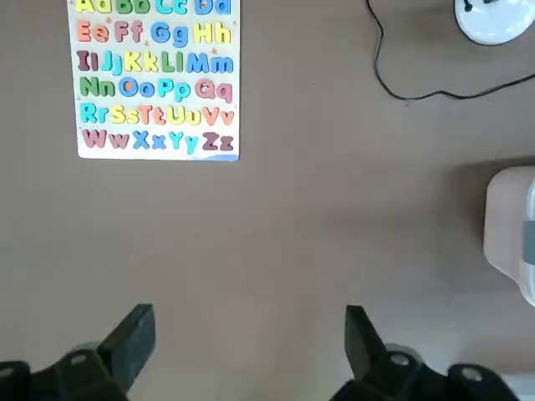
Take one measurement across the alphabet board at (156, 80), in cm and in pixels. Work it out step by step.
Actual size: about 30.1 cm
Edge pixels: (73, 80), (239, 80)
Apparent size = 239 - 73 = 166 px
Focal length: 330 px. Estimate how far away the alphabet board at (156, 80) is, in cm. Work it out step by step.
Depth = focal length * actual size / apparent size = 330 * 30.1 / 166 = 59.8 cm
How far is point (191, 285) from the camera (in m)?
0.650
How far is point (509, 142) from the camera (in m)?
0.586
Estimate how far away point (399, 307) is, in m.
0.651
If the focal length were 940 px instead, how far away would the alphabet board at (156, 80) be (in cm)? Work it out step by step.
Depth = focal length * actual size / apparent size = 940 * 30.1 / 166 = 170.4 cm
